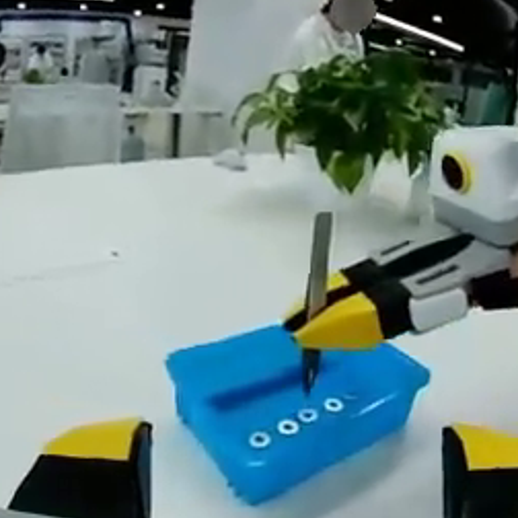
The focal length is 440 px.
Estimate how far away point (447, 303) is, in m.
0.228
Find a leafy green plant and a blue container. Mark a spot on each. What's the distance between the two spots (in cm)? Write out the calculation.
Leafy green plant: pixel (362, 112), depth ≈ 71.6 cm
Blue container: pixel (225, 405), depth ≈ 31.7 cm
Offset in the image plane ≈ 36.6 cm
Depth offset = 71.6 - 31.7 = 39.9 cm
Distance = √(offset in the image plane² + depth offset²) = √(36.6² + 39.9²) = 54.1 cm
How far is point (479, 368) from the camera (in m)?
0.401
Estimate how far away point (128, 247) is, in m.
0.589
